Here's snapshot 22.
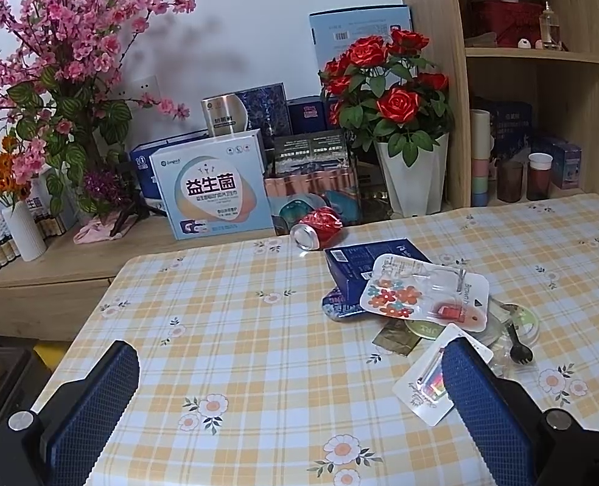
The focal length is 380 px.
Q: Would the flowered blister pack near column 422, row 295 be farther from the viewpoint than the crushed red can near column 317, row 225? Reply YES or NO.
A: NO
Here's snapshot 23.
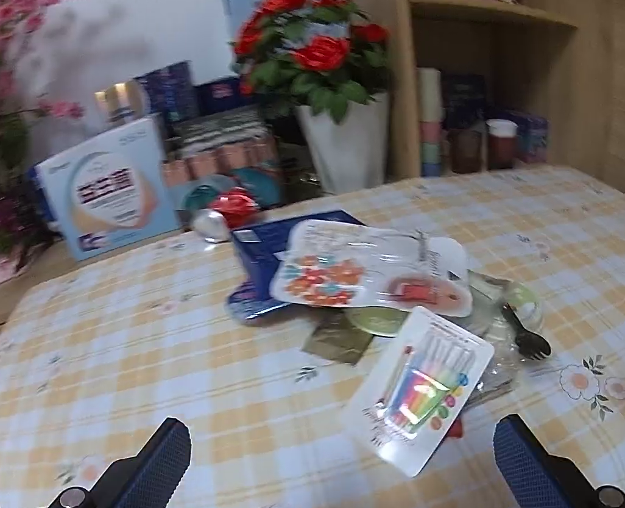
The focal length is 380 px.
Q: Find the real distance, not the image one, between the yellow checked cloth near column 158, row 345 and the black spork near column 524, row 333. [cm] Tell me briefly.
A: Just about 35.7 centimetres.
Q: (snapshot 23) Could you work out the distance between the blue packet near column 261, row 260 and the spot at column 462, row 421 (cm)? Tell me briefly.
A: Around 23.6 centimetres.
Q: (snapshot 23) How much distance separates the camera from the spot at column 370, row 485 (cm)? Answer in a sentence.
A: It's roughly 20.8 centimetres from the lens.
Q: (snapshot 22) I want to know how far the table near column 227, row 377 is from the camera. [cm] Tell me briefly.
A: Estimated at 47.0 centimetres.
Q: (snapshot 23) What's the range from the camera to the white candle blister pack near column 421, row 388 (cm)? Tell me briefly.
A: 23.6 centimetres.
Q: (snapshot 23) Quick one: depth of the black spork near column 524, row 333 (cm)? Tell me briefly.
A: Looks like 26.7 centimetres.
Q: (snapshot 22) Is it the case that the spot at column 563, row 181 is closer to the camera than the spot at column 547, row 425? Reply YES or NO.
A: NO
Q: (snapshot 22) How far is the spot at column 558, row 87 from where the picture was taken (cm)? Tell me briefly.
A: Around 81.5 centimetres.
